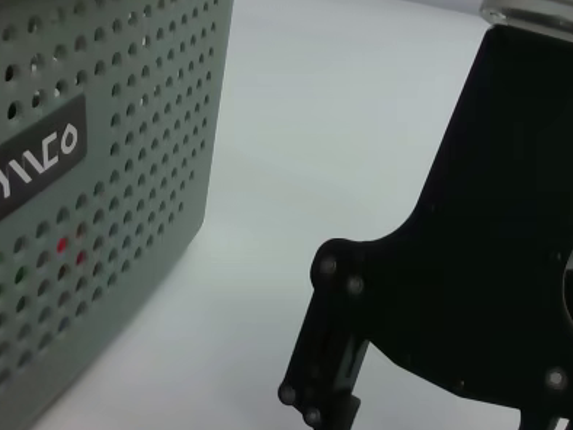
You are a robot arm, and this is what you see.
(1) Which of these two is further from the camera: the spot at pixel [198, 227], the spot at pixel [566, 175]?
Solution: The spot at pixel [198, 227]
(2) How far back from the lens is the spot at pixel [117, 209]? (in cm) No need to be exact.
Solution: 30 centimetres
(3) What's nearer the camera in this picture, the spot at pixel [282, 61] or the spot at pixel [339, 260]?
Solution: The spot at pixel [339, 260]
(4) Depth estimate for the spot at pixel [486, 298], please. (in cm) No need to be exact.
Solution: 22 centimetres
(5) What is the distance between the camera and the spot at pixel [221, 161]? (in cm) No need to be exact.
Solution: 49 centimetres
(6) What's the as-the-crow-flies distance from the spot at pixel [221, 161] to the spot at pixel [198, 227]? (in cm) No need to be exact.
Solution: 10 centimetres
